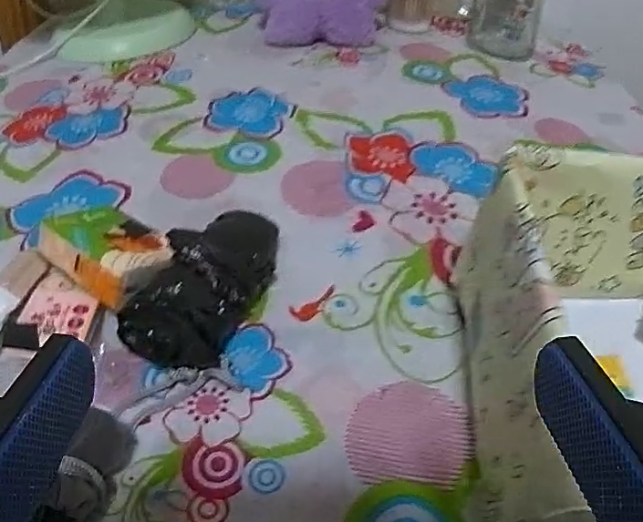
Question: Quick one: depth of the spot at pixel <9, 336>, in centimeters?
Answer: 24.3

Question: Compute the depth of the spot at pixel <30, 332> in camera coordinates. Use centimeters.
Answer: 24.7

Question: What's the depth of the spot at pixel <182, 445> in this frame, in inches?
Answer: 9.3

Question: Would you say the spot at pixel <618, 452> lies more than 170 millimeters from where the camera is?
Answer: No

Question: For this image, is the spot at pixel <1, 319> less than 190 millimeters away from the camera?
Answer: No

